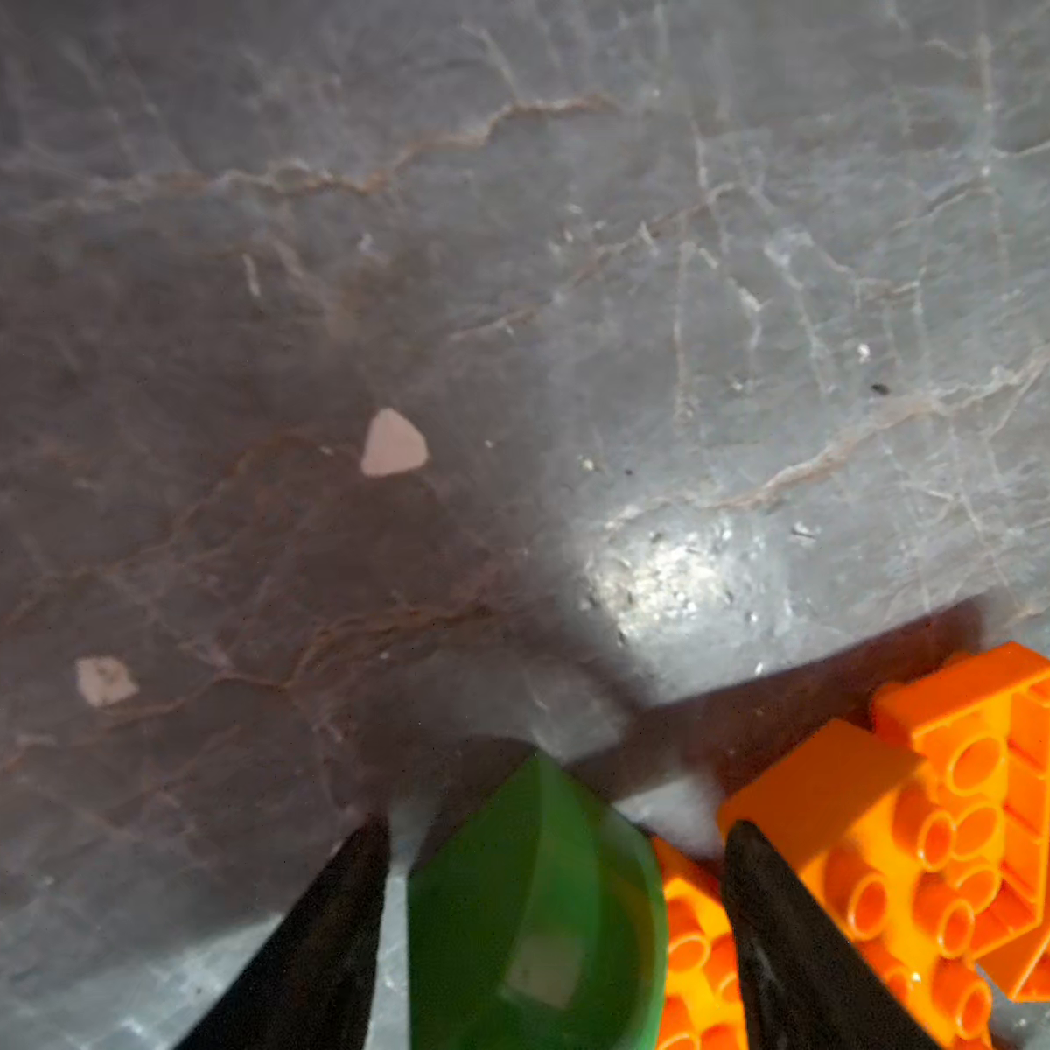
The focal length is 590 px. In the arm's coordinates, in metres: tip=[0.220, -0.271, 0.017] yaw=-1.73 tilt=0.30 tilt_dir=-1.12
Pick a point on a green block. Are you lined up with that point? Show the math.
Green block: pixel (535, 899)
Where the gripper would land: (550, 861)
Offset right in the image ≈ -0.005 m
Offset up in the image ≈ 0.006 m (measured parallel to the ground, though from here the point appears below the landing spot)
Image right, in the arm's axes = (cos(yaw), sin(yaw)) = (cos(-1.73), sin(-1.73)) = (-0.159, -0.987)
Image up, in the arm's axes = (-sin(yaw), cos(yaw)) = (0.987, -0.159)
Move = offset right × image right + offset up × image up = -0.005 × (-0.159, -0.987) + 0.006 × (0.987, -0.159) = (0.007, 0.004) m
Goal = tip + move = (0.220, -0.271) + (0.007, 0.004) = (0.227, -0.267) m
Distance to move = √(0.007² + 0.004²) = 0.008 m
Lined up (within 0.02 m)? 0.008 < 0.02, so yes
